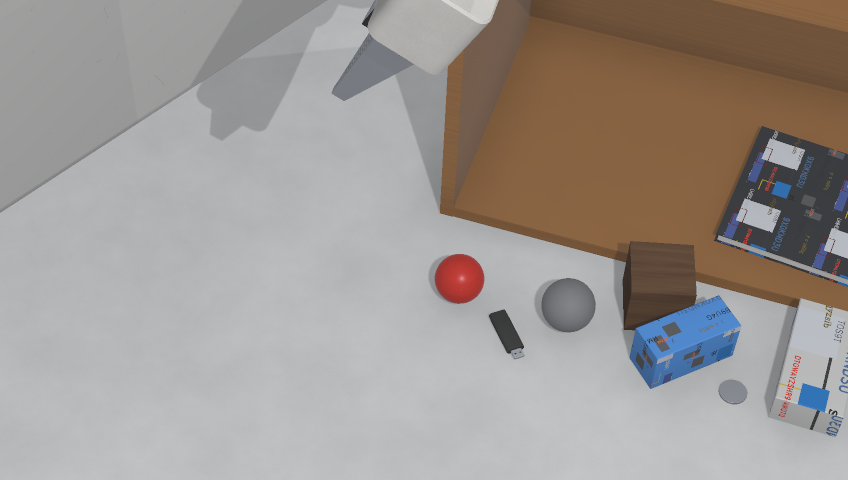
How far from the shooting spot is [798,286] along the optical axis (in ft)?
4.013

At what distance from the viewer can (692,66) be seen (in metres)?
1.364

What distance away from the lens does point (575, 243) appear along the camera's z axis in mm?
1248

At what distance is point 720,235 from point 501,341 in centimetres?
19.0

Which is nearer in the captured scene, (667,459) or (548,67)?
(667,459)

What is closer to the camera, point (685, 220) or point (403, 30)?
point (403, 30)

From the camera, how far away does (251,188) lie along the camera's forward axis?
1282 mm

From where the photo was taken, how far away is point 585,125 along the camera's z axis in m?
1.319

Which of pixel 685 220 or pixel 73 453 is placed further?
pixel 685 220

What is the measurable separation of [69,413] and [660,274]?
429 millimetres

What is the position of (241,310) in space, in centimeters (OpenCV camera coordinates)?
(-13.4, 5.2, 120.8)

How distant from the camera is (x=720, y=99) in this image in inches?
52.82

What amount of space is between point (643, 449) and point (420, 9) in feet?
1.673

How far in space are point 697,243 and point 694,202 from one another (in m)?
0.041

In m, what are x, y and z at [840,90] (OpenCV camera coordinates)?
(0.338, -0.121, 1.336)

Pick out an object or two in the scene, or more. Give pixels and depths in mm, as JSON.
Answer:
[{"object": "ball", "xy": [459, 278], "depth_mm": 1191}]

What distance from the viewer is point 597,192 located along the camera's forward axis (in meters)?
1.275

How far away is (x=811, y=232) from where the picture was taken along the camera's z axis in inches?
48.99
